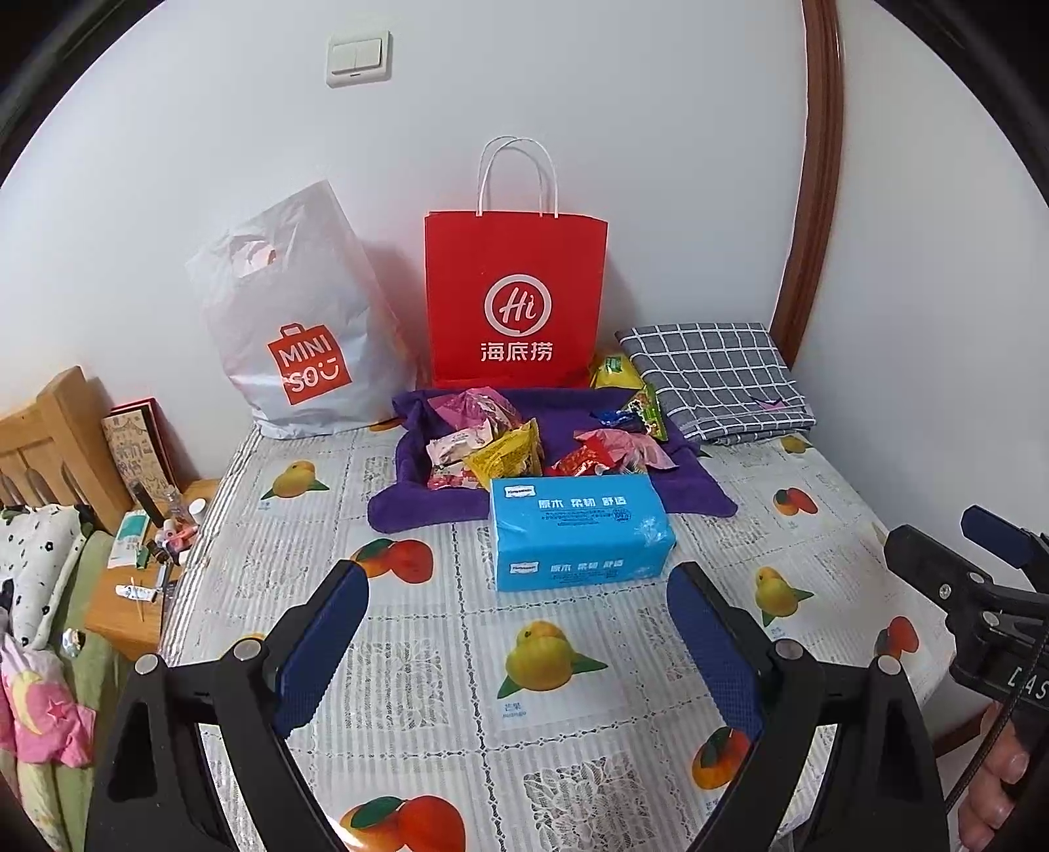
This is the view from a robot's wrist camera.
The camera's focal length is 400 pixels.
How wide is the blue tissue pack, for grasping purposes (cm)? Number only.
9.8
Is it the grey checked cloth at pixel (x=722, y=383) or the white Miniso plastic bag that's closer to the camera?
white Miniso plastic bag
Which is further into the scene, the purple cloth at pixel (x=686, y=489) or the blue tissue pack?
purple cloth
